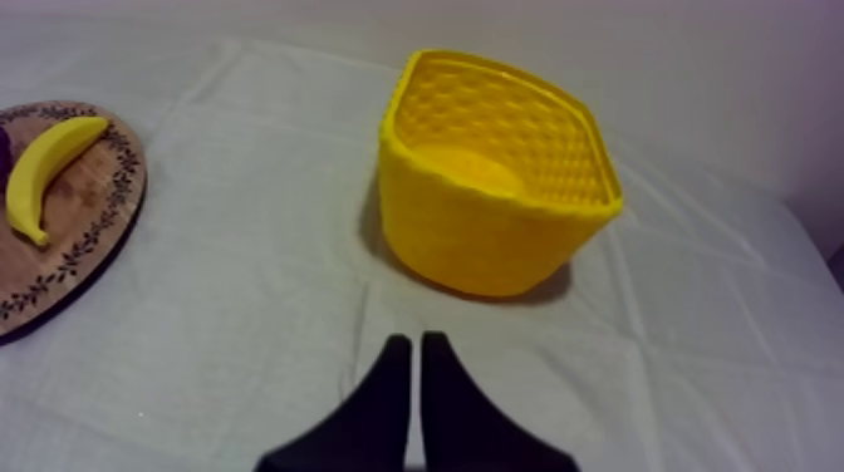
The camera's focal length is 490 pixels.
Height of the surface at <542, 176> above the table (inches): 1.0
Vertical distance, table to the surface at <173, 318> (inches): 0.0
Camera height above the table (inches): 10.6
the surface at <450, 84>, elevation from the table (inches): 2.9
